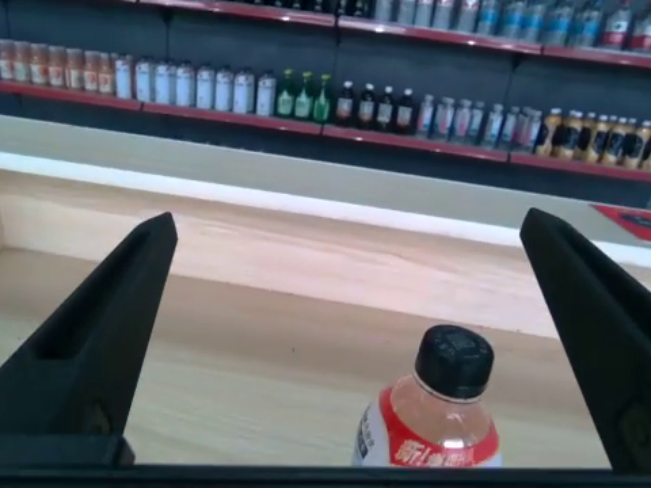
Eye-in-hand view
At what distance from the camera does the spot at pixel (533, 170) appear, in m?
=> That's 1.86 metres.
Estimate, in the real 3D scene, the distance from the spot at pixel (213, 176) to the spot at pixel (395, 279). Report lengths in m.
=> roughly 0.24 metres
For the spot at pixel (87, 109) and the spot at pixel (213, 176), how much farther from the camera is the first, in m?
=> The gap is 1.57 metres.
Taking depth into account, what's the distance between the spot at pixel (533, 170) and the spot at pixel (448, 159), in m?
=> That's roughly 0.35 metres.
Distance of the spot at pixel (395, 279) from the lens, in m?
=> That's 0.53 metres.
Which of the spot at pixel (521, 285) or the spot at pixel (140, 76) is the shorter distance from the camera?
=> The spot at pixel (521, 285) is the nearer one.
Can you tell how far the spot at pixel (448, 159) is from the camera, in m?
=> That's 1.89 metres.
